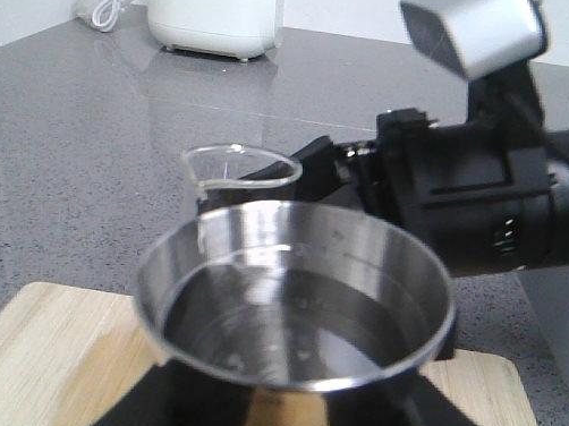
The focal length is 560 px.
camera depth of the jigger near [297, 298] - 11.7 centimeters.
camera depth of pixel [419, 380] - 8.8 centimeters.
camera depth of pixel [235, 267] - 11.4 centimeters.
camera depth of pixel [472, 377] - 30.0 centimeters.
camera depth of pixel [6, 57] - 73.4 centimeters.
